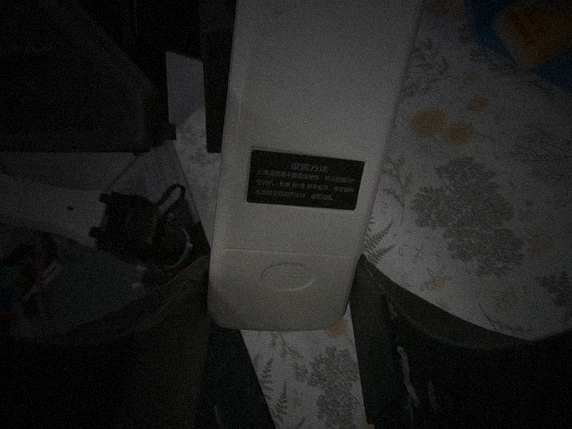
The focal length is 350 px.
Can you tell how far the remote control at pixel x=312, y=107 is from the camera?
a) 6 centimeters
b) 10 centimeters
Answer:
b)
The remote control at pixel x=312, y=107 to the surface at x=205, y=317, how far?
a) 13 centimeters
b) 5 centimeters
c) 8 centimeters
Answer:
c)
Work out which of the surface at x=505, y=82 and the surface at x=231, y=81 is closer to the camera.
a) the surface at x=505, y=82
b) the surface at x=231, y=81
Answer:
b)
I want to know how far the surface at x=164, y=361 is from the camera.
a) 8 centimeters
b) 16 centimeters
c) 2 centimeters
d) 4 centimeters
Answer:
a)
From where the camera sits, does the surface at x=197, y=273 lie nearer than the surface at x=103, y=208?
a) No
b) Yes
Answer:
b)
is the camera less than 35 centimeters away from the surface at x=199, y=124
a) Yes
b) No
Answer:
b)
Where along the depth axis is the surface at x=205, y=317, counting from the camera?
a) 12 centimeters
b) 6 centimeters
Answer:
a)
